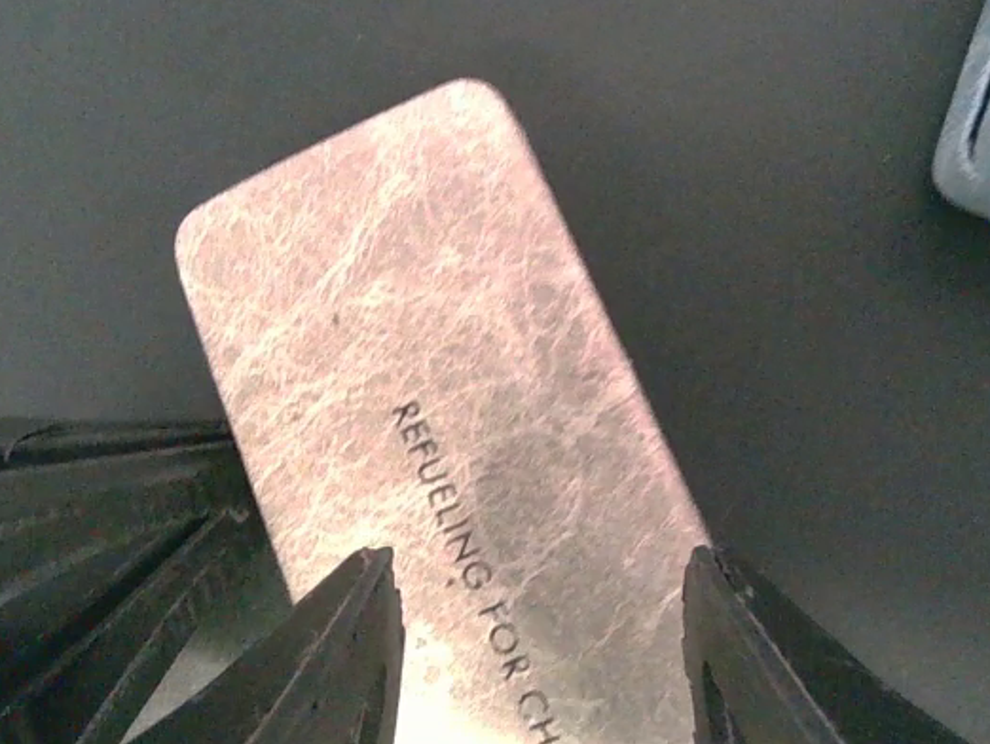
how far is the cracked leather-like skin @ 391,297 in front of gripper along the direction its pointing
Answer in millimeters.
41
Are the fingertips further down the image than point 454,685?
no
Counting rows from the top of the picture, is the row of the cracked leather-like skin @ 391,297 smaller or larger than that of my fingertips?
smaller
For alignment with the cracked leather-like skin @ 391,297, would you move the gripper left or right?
left
